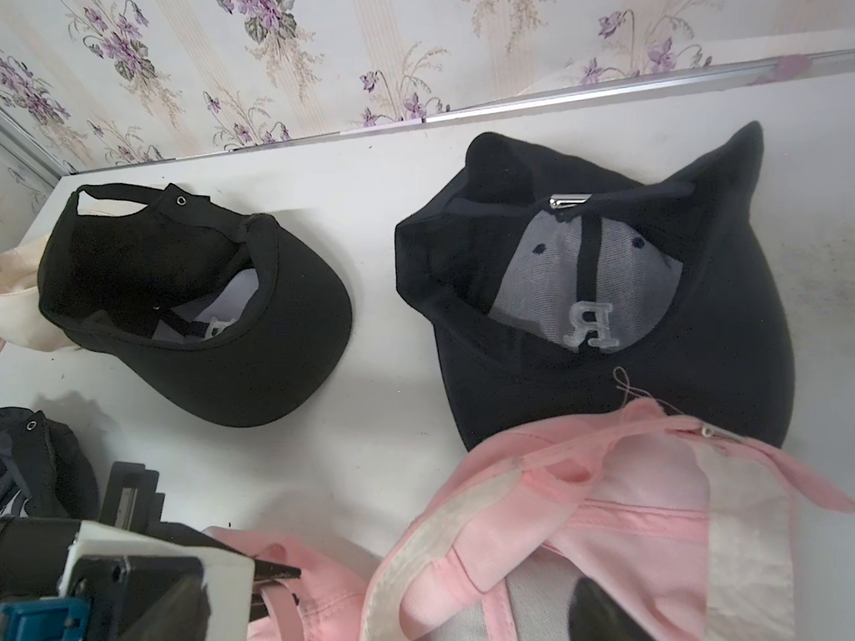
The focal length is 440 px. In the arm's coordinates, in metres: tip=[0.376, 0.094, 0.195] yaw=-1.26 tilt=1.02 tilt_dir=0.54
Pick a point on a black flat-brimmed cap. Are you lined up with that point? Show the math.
Black flat-brimmed cap: at (234, 363)
Where the gripper would land if it went straight down: (485, 612)
Error right in the image ≈ -0.178 m
Error up in the image ≈ 0.162 m
Image right, in the arm's axes = (cos(yaw), sin(yaw)) = (cos(-1.26), sin(-1.26)) = (0.306, -0.952)
Image up, in the arm's axes = (-sin(yaw), cos(yaw)) = (0.952, 0.306)
Move = error right * image right + error up * image up = -0.178 * (0.306, -0.952) + 0.162 * (0.952, 0.306) = (0.100, 0.219) m
New position = tip + move = (0.376, 0.094) + (0.100, 0.219) = (0.476, 0.313) m
Distance to move = sqrt(0.100^2 + 0.219^2) = 0.241 m
Lined up (within 0.02 m)? 0.241 >= 0.02, so no
